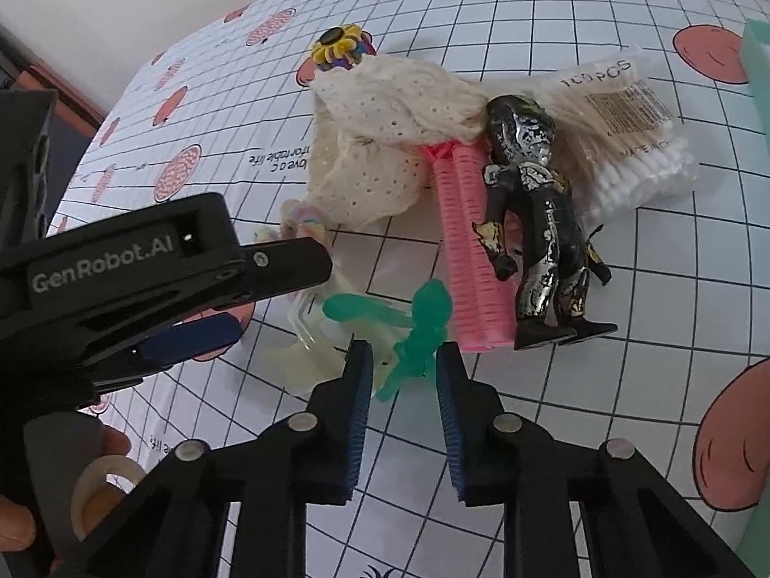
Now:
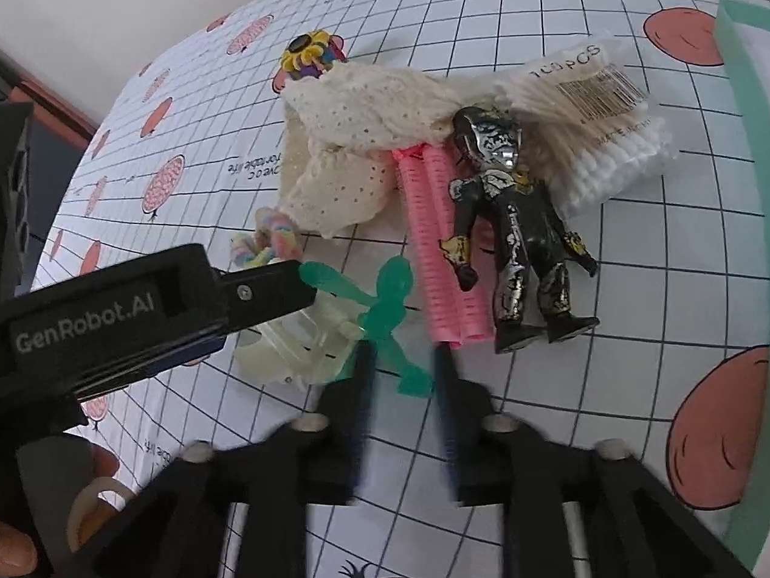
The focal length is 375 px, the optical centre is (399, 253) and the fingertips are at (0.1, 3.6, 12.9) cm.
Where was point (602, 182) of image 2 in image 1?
[622, 196]
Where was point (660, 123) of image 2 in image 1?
[682, 144]
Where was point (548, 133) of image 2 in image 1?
[573, 142]
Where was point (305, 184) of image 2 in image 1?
[335, 176]
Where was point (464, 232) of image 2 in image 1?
[498, 221]
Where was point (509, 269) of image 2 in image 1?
[542, 265]
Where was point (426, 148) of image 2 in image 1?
[456, 145]
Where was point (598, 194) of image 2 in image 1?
[617, 207]
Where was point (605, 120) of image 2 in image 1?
[630, 134]
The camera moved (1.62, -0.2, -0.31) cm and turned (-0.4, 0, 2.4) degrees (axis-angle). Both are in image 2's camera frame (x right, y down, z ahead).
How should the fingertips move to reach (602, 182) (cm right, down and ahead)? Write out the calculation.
In image 1: (622, 196)
Lens distortion: too large to triangulate
Depth by eye ≈ 12.2 cm
Right of the camera ≈ 7.5 cm
Down from the camera ≈ -2.6 cm
From the fingertips = (right, down, depth) - fingertips = (7.5, -2.6, 12.2) - (0.1, 3.6, 12.9) = (7.4, -6.2, -0.7) cm
If I closed now, would that point be between the fingertips? no
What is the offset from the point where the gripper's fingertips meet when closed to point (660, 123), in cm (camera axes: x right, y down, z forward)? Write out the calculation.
In image 1: (682, 144)
Lens distortion: too large to triangulate
Depth by eye ≈ 11.4 cm
Right of the camera ≈ 10.2 cm
Down from the camera ≈ -5.1 cm
From the fingertips = (right, down, depth) - fingertips = (10.2, -5.1, 11.4) - (0.1, 3.6, 12.9) = (10.1, -8.7, -1.5) cm
If I closed now, would that point be between the fingertips? no
